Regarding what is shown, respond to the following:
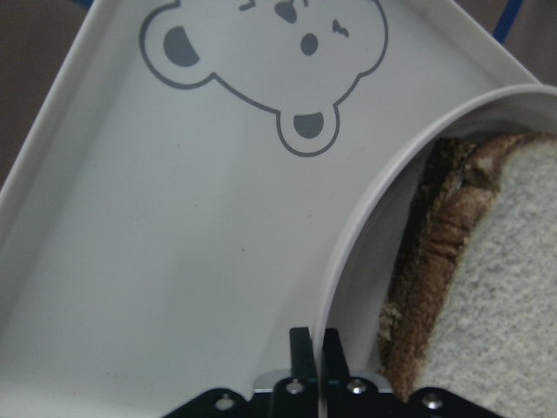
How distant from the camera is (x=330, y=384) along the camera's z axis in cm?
11.9

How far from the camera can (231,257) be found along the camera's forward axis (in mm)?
201

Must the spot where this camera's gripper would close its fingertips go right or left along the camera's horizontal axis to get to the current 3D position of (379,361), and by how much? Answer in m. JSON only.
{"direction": "right", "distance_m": 0.027}

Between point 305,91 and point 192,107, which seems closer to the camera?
point 192,107

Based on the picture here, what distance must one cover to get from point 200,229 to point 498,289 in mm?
128

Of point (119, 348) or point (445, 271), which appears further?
point (119, 348)

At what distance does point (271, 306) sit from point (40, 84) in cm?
14.6

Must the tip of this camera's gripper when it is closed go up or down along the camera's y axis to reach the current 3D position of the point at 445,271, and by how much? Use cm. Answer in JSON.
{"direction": "up", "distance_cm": 3.6}

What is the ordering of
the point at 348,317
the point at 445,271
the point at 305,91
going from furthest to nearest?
1. the point at 305,91
2. the point at 348,317
3. the point at 445,271

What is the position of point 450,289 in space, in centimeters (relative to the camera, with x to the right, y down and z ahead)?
(6.1, 2.8, 14.5)

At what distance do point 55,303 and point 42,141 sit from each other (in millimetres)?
68

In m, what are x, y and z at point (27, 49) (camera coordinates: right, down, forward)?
(-0.099, -0.063, 0.157)

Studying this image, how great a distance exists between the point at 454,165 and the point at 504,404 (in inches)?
3.88

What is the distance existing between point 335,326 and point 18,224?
0.134 meters

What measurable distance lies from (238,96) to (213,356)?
0.426ft

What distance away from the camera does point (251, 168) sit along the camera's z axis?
0.650ft

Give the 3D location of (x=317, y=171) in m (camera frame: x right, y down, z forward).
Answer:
(0.019, -0.021, 0.213)

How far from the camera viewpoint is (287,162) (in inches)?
8.08

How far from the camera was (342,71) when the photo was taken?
0.210m

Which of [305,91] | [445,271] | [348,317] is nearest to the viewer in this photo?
[445,271]

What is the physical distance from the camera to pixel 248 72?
0.191 metres

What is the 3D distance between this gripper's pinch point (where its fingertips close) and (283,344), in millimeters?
63

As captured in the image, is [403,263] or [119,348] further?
[119,348]

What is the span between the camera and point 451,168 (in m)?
0.149

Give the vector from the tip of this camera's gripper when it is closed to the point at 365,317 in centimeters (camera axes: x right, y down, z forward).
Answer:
(2.3, -1.3, 0.8)

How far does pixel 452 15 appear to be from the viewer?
220mm

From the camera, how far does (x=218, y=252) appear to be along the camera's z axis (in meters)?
0.198
